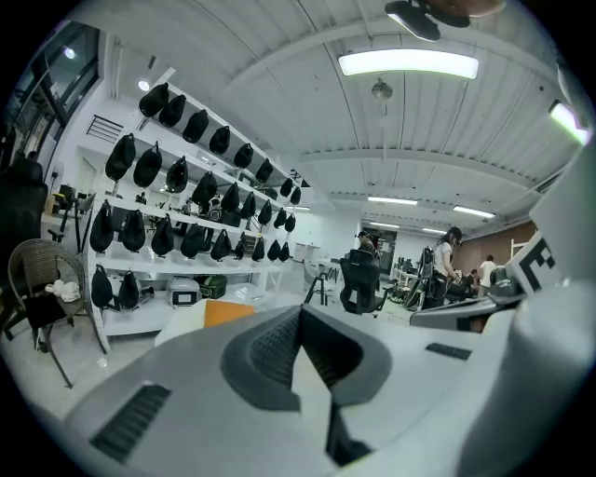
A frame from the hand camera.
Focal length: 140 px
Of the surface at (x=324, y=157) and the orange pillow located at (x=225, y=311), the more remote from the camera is the surface at (x=324, y=157).
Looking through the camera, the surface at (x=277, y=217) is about 1.67 m away.
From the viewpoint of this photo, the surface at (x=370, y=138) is 1.83 m away.
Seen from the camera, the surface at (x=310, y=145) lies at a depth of 2.40 m.
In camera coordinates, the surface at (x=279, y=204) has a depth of 1.71 m.
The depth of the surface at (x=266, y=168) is 1.32 m.
